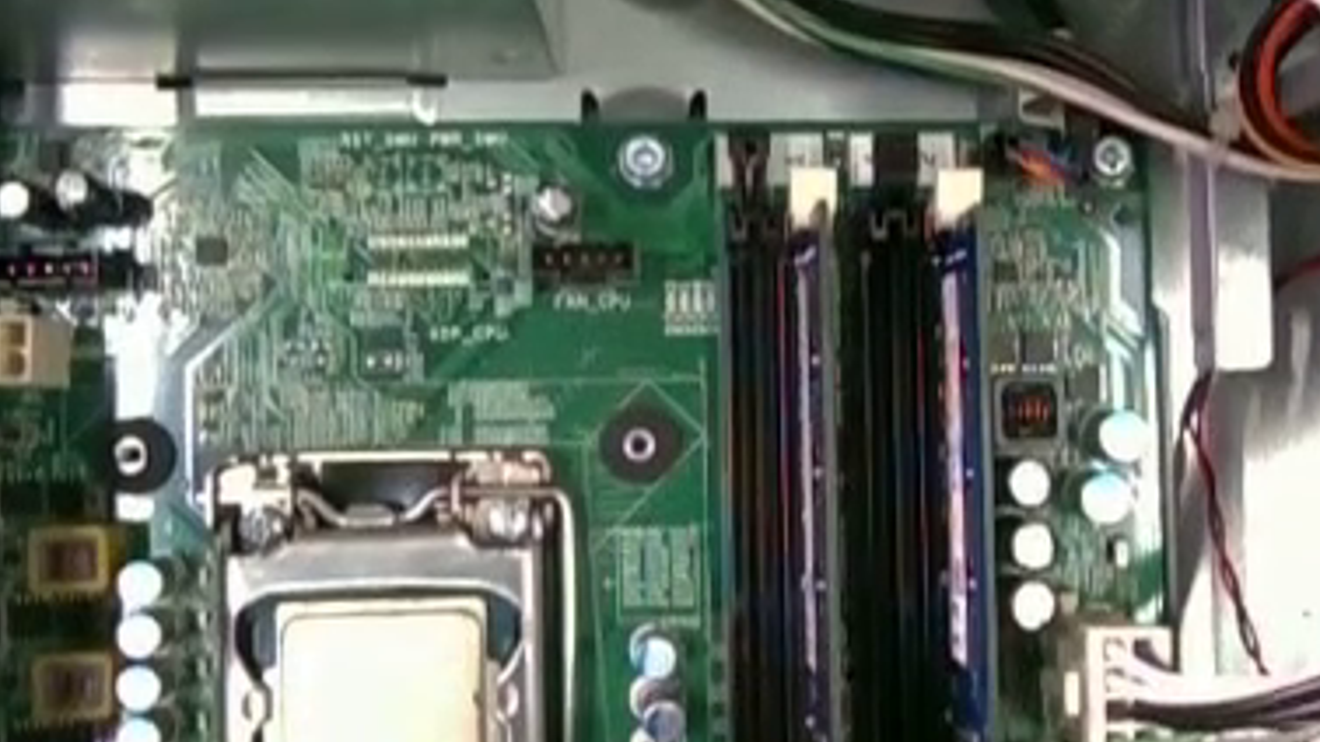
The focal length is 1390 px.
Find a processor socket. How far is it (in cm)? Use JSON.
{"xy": [379, 701], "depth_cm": 20.1}
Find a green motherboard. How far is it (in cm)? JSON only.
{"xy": [670, 243], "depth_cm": 21.4}
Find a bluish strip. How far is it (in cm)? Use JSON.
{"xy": [954, 547], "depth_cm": 19.8}
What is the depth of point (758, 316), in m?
0.211
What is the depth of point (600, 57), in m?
0.224
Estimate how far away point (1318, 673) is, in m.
0.172
